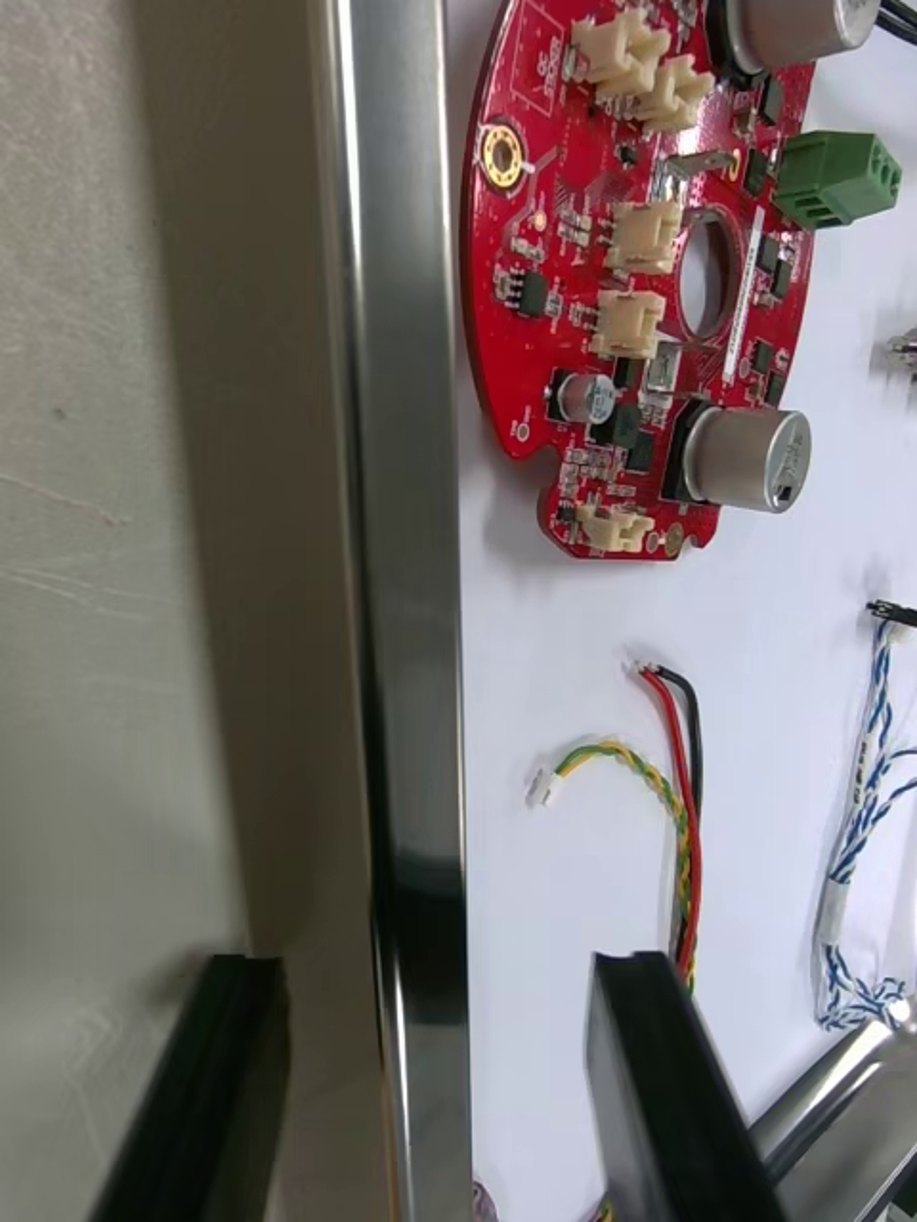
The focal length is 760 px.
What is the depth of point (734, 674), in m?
0.166
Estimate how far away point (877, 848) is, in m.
0.245
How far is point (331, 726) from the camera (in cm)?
10.7
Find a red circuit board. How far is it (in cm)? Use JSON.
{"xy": [572, 155], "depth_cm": 9.1}
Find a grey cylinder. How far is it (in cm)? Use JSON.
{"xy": [768, 461], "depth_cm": 11.3}
